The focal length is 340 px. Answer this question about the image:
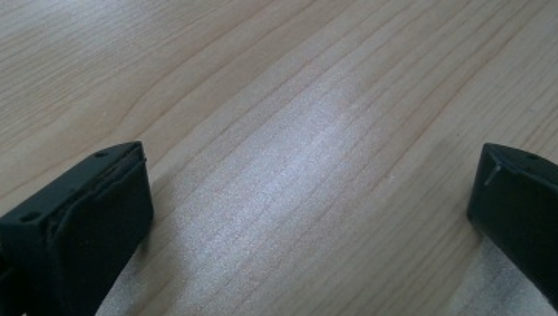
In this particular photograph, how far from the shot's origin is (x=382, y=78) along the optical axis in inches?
4.63

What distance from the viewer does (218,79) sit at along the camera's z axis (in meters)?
0.118

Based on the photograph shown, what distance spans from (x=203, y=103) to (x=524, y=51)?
0.119 metres

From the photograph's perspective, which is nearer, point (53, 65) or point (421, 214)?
point (421, 214)

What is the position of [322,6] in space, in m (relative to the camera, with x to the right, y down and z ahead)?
(0.017, -0.059, 0.131)

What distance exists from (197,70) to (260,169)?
44 mm

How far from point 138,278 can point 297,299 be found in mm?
44

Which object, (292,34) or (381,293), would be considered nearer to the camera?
(381,293)

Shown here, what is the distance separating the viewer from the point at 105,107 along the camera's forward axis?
0.373 ft

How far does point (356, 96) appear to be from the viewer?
11.5cm

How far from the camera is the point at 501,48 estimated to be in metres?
0.122

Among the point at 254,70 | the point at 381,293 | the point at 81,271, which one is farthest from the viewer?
the point at 254,70

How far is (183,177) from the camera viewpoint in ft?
0.341

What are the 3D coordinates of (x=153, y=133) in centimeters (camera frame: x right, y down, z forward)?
(-4.0, -0.8, 11.0)

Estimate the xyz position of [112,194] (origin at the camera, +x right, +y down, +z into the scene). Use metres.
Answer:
(-0.035, 0.008, 0.072)

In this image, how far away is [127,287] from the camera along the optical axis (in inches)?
3.62

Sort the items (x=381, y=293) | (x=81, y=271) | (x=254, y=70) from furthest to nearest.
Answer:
1. (x=254, y=70)
2. (x=381, y=293)
3. (x=81, y=271)

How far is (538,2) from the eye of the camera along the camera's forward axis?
5.16 inches

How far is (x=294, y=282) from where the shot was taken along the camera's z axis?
0.301 ft

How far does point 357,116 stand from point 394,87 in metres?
0.018

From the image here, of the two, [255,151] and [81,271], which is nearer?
[81,271]

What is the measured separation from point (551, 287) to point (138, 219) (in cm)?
8.7

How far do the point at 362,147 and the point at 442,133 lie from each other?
28 mm
